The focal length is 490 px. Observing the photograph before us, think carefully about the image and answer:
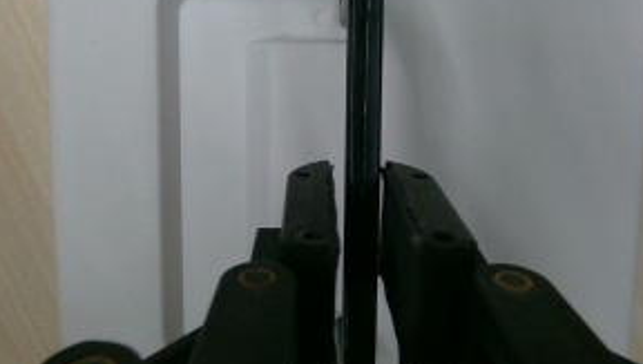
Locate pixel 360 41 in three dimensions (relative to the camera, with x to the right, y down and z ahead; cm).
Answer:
(0.7, -2.5, 8.6)

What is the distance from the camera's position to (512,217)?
0.567 feet

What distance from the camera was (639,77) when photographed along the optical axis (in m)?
0.167

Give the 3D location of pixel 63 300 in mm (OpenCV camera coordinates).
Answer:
(-90, 41, 168)

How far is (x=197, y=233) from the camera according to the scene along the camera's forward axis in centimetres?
16.5

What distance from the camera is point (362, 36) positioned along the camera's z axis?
0.283 ft

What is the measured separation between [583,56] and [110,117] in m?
0.161

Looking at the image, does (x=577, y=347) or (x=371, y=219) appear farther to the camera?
(x=371, y=219)

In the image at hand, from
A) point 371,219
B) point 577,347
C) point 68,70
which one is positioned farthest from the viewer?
point 68,70

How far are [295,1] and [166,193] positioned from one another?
0.077 meters

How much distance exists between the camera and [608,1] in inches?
6.41

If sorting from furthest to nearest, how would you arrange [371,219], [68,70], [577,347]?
[68,70]
[371,219]
[577,347]

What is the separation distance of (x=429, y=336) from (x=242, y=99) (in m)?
0.105

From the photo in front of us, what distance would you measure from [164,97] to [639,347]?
0.626 ft

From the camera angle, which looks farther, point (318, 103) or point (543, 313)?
point (318, 103)

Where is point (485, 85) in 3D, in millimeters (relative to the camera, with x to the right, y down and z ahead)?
(56, -33, 166)

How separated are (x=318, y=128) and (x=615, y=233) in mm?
112

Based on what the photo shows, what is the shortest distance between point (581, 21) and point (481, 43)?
35 millimetres

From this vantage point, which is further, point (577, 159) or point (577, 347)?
point (577, 159)

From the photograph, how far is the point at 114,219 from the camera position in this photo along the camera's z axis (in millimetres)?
164

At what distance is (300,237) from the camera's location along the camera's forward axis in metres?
0.080

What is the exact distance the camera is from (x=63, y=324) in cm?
16.9

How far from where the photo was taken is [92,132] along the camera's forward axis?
158mm
